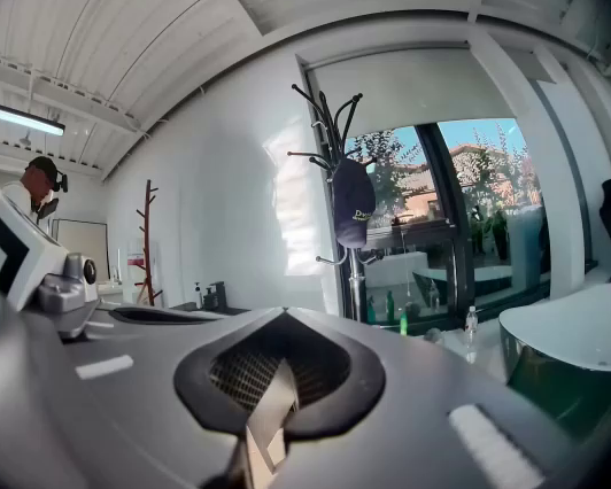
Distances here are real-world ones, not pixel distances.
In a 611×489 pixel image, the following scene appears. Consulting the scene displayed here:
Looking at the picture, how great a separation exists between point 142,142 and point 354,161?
8.725ft

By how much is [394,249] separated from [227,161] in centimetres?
122.3

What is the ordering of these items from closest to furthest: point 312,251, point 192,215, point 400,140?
point 312,251, point 400,140, point 192,215

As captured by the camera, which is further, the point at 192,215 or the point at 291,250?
the point at 192,215

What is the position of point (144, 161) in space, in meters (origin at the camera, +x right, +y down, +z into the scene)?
(-1.910, -0.956, 1.405)

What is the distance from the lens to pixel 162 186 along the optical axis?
1250 millimetres

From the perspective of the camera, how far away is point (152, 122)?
1.220 meters

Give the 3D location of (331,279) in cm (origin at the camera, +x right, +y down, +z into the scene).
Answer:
(12.7, 17.1, 84.7)

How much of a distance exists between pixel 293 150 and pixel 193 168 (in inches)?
33.68

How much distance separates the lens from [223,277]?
1.030m

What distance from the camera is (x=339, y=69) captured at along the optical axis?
0.944 m

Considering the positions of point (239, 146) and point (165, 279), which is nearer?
point (239, 146)

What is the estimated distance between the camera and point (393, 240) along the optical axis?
0.995 metres

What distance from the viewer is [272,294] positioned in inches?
36.81

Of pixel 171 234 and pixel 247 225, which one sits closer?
pixel 247 225

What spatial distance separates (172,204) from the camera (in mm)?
1190

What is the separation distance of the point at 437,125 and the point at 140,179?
2837 millimetres

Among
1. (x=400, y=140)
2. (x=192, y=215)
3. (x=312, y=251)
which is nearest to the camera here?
(x=312, y=251)

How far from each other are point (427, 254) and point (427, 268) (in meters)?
0.103

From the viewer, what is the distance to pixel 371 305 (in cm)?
128.5

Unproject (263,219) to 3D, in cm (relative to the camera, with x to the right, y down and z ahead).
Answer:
(-23.4, -13.7, 94.4)

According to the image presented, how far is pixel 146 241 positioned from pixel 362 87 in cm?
189.2

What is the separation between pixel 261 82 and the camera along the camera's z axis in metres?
0.943
